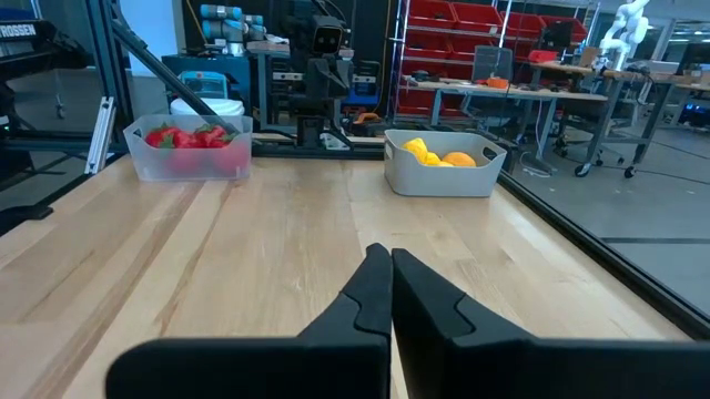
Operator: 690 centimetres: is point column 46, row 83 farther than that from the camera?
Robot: No
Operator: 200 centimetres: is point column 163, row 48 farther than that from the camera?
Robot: Yes
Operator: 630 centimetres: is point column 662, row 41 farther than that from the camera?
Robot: No
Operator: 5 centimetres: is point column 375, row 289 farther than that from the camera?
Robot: Yes
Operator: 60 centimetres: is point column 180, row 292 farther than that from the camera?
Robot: No
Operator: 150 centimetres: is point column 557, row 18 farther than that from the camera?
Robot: Yes
